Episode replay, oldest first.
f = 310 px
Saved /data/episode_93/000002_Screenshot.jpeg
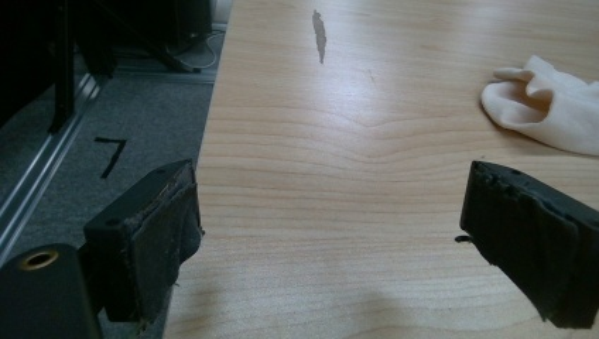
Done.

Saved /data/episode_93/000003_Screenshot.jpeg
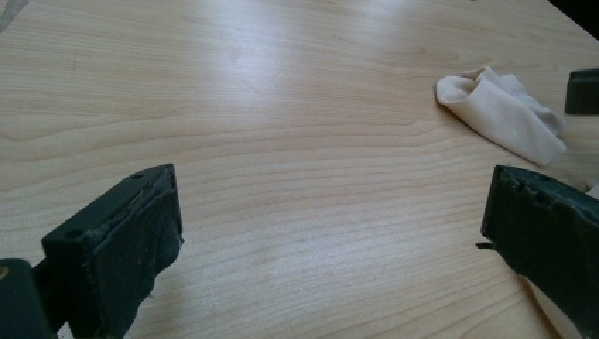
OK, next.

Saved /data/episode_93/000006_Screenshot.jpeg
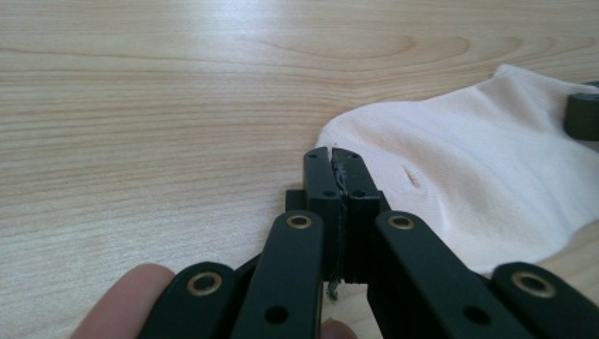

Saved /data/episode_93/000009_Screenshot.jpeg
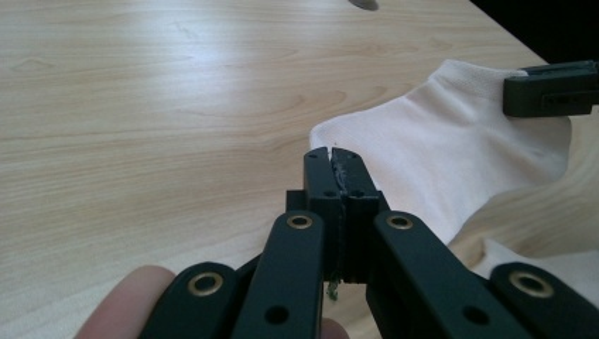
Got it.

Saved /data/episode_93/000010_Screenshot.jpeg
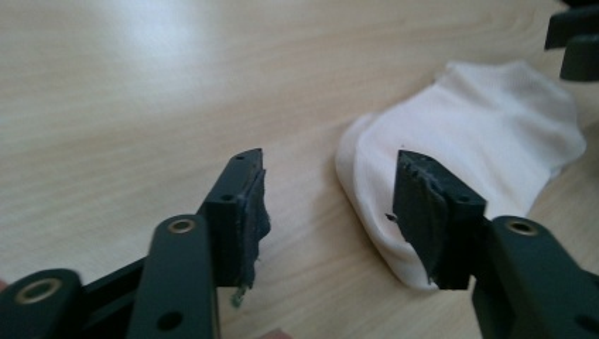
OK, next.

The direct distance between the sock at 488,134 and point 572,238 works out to 0.071 m.
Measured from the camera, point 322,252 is 0.121 m away.
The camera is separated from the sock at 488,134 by 0.188 m.
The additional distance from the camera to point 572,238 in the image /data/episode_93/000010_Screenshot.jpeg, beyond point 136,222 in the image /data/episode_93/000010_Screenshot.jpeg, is 0.060 m.
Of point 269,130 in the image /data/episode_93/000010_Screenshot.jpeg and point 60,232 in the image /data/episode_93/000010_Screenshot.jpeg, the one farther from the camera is point 269,130 in the image /data/episode_93/000010_Screenshot.jpeg.
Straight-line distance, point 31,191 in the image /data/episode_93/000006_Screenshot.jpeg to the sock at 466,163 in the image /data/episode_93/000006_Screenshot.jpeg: 0.144 m.
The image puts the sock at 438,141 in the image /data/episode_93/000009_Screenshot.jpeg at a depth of 0.177 m.
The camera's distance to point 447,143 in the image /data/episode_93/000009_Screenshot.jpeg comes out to 0.178 m.
